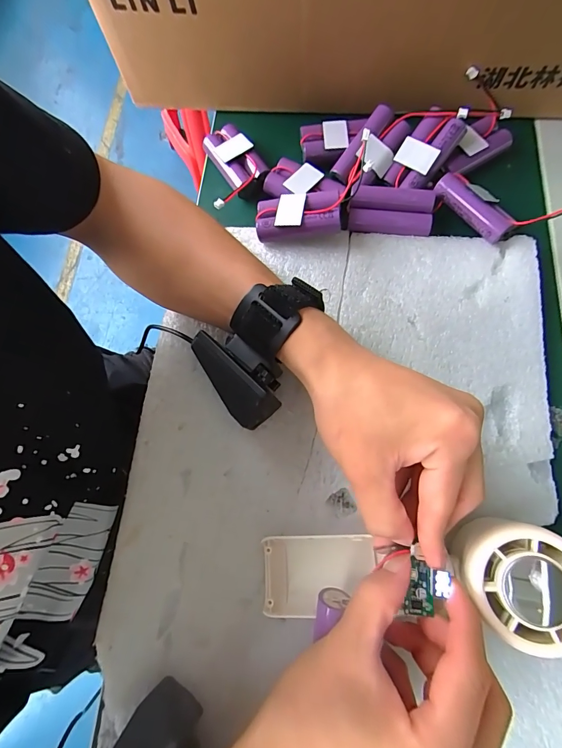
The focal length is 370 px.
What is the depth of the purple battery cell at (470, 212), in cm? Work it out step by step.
Endpoints: (440, 178), (504, 235)
Actual size: about 6.8 cm
Size in the image = sqrt((504 - 440)^2 + (235 - 178)^2) = 86 px
Distance = focal length * actual size / size in the image = 370 * 6.8 / 86 = 29.3 cm
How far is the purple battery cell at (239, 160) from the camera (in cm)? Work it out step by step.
Endpoints: (228, 123), (264, 177)
Actual size: about 5.8 cm
Size in the image = sqrt((264 - 228)^2 + (177 - 123)^2) = 65 px
Distance = focal length * actual size / size in the image = 370 * 5.8 / 65 = 33.0 cm
